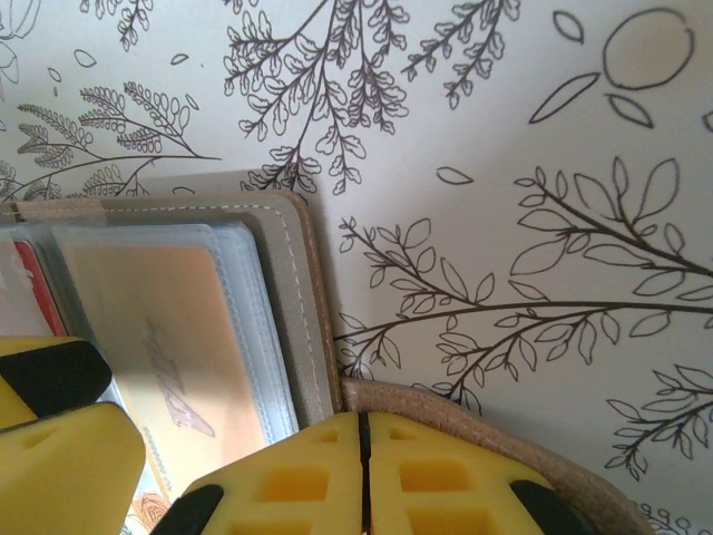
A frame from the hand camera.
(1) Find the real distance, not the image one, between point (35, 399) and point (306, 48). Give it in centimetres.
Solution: Roughly 11.1 centimetres
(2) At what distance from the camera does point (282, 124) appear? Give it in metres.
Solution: Roughly 0.078 metres
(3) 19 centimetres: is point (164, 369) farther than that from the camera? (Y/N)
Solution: N
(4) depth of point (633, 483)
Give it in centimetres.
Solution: Roughly 7.1 centimetres
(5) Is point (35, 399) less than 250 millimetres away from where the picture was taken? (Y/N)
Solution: Y
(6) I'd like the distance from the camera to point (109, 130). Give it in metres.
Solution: Roughly 0.101 metres
